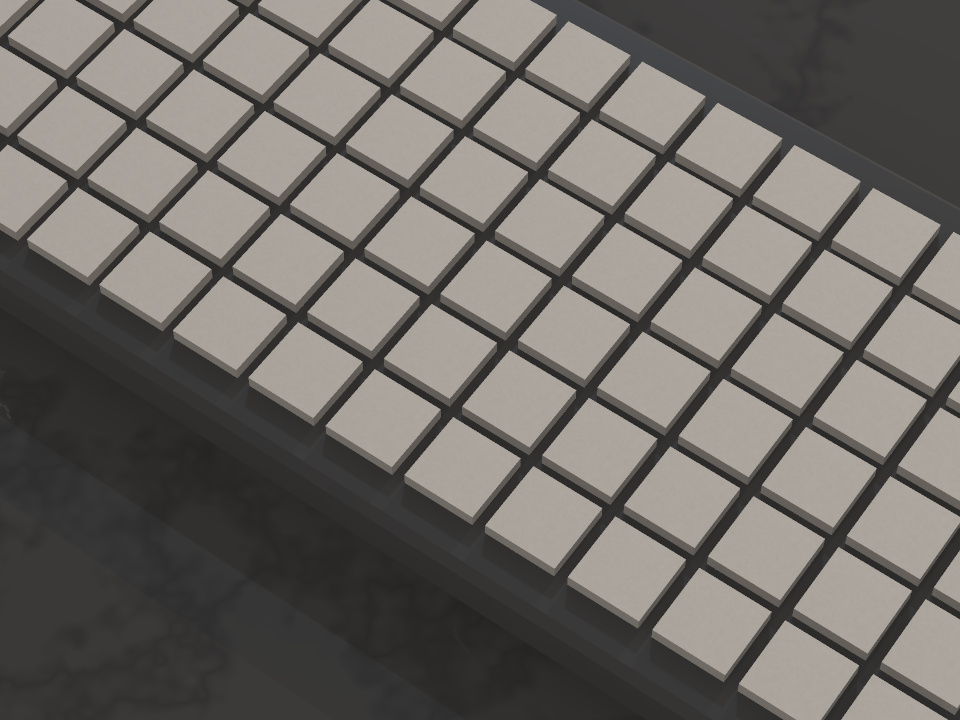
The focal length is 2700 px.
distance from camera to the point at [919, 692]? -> Roughly 49.6 cm.
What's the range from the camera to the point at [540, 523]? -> Roughly 51.2 cm.
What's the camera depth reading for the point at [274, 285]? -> Roughly 54.1 cm.
